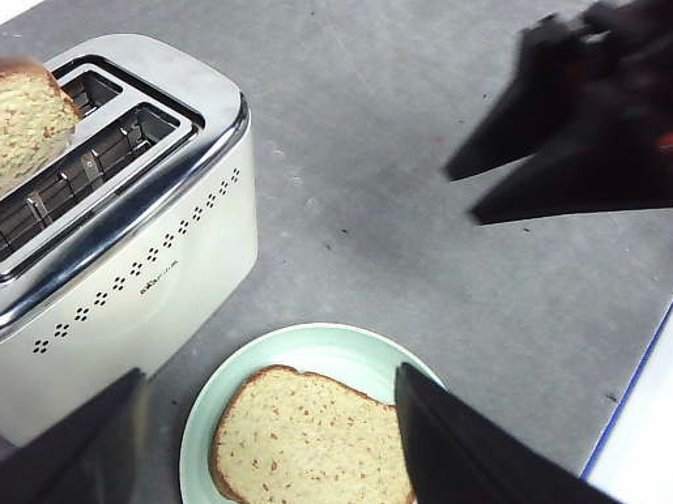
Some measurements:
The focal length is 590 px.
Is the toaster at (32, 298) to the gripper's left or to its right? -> left
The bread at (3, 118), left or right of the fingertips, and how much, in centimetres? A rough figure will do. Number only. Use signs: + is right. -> -16
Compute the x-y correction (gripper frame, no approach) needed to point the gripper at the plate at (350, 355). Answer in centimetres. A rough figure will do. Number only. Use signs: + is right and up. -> (6, -18)
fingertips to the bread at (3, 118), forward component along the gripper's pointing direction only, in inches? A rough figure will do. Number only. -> 10
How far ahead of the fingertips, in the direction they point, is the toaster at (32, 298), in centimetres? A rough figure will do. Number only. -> 17
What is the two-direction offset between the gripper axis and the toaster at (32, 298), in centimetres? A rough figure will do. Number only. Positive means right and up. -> (-12, -6)
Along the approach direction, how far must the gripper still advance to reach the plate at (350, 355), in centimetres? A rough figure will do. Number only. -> 31
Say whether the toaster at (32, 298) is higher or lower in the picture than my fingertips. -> higher
